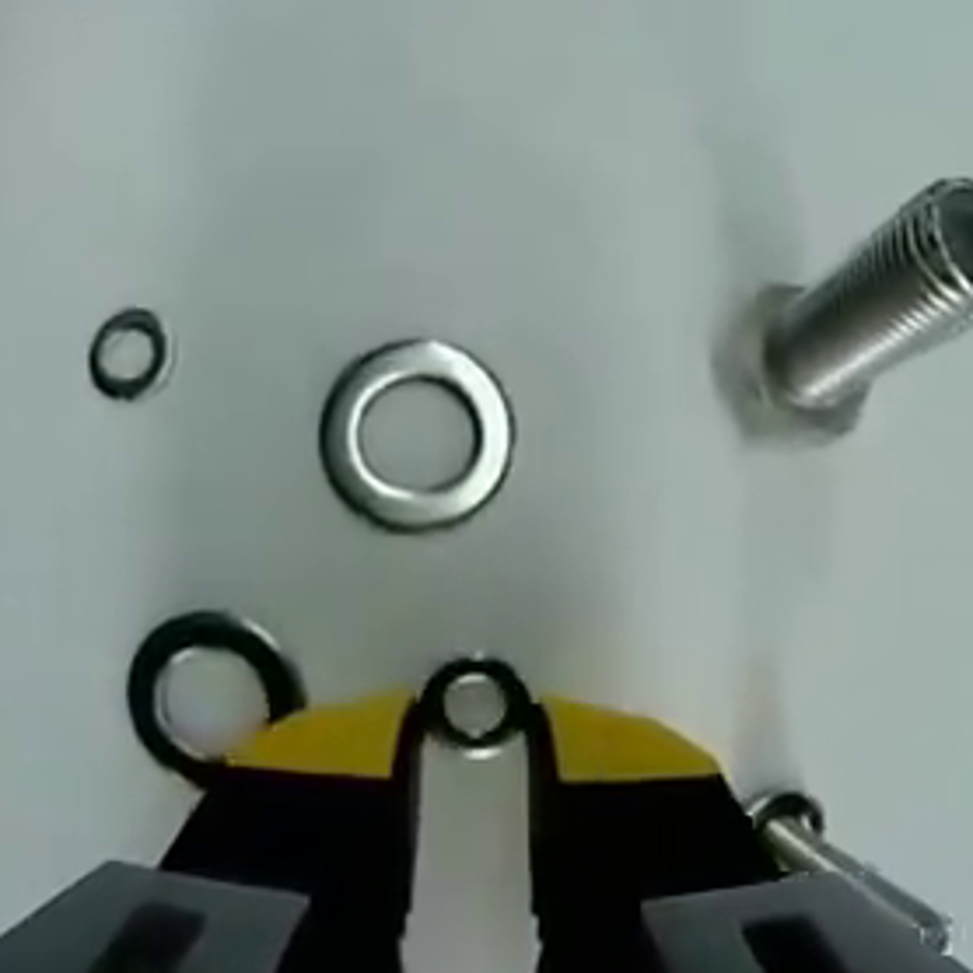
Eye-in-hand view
**Question:** With an aperture of 5 cm, is the gripper wide enough for the silver washer near (404, 365)?
**Answer:** yes

**Question:** Toward the silver washer near (404, 365): must the small washer near (131, 323) shift left or right in the frame?
**Answer:** right

